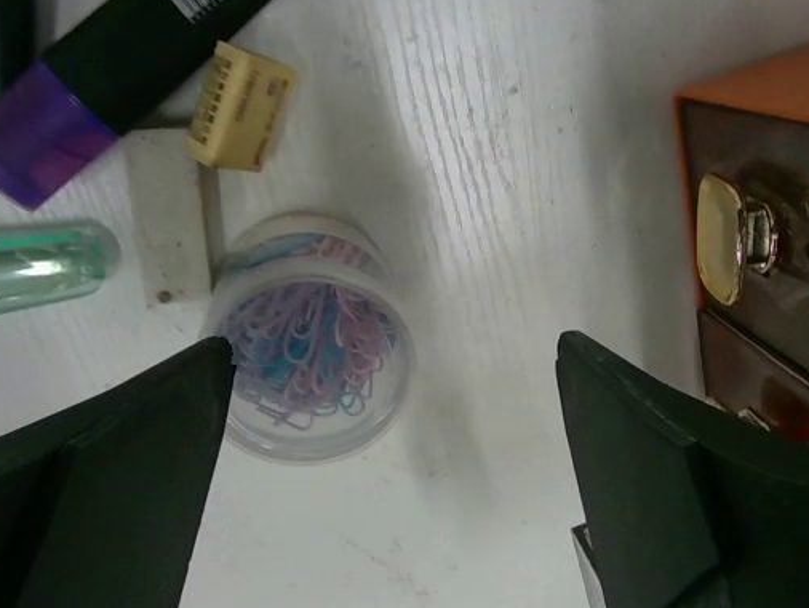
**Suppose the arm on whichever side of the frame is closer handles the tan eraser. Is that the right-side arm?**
no

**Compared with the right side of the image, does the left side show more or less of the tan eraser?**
more

